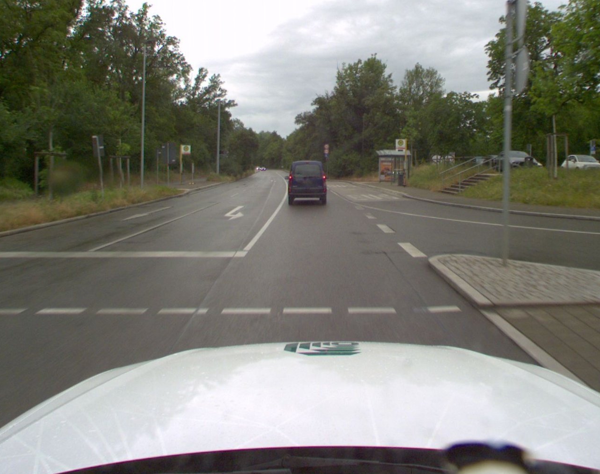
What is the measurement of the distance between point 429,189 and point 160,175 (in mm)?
27237

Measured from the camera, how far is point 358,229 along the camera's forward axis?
10920 millimetres

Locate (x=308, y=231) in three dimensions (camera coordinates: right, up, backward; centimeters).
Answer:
(21, 16, -1092)

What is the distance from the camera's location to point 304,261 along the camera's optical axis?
7.52 m

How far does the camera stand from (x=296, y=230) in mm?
11134

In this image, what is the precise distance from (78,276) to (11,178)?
19530mm

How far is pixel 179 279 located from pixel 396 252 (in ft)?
12.2

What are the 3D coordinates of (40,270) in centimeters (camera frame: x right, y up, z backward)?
(-403, -48, -741)

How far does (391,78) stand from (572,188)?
46.9 m

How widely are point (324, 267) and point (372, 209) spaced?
904 cm

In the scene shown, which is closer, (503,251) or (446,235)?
(503,251)

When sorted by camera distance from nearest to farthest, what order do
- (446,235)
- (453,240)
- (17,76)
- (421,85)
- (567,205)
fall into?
(453,240) < (446,235) < (567,205) < (17,76) < (421,85)

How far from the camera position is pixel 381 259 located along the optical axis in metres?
7.53

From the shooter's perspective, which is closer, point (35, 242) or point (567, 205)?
point (35, 242)

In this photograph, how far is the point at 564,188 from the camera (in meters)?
16.3

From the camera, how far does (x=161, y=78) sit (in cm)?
5726

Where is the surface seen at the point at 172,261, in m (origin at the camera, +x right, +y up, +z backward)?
(-2.08, -0.36, -7.71)

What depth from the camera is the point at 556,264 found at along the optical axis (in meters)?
6.39

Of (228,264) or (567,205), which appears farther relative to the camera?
(567,205)

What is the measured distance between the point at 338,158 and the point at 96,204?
41.2m

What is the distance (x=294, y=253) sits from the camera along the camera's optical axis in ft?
27.0

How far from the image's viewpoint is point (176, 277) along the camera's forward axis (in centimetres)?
663

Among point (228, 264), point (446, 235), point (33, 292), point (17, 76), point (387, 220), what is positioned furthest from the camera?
point (17, 76)
